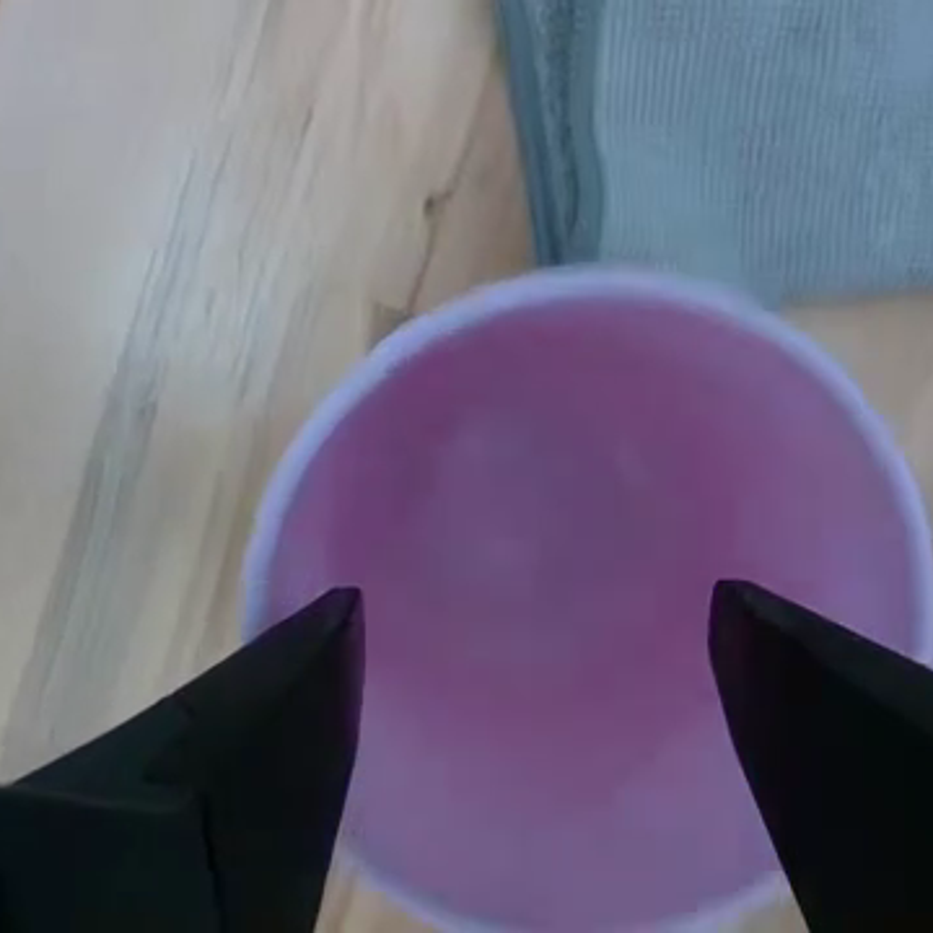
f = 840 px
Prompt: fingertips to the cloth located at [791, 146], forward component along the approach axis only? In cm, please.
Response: 9.0cm.

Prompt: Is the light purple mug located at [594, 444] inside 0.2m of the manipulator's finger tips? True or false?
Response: True.

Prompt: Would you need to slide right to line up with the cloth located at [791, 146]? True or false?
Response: True.

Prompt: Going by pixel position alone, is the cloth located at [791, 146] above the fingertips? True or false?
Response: True.

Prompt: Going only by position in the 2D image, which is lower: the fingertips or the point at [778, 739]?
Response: The point at [778, 739].

